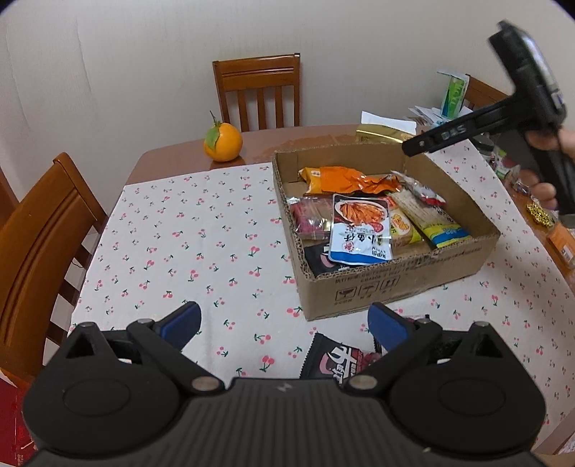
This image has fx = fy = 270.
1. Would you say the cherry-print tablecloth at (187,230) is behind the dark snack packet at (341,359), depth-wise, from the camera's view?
Yes
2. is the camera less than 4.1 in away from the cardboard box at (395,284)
No
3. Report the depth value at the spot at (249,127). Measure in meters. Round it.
Approx. 1.17 m
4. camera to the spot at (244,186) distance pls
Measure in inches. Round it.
Approx. 18 in
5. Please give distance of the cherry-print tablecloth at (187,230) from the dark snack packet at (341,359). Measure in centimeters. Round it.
Approx. 28 cm
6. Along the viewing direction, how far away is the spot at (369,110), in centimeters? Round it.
Approx. 126 cm
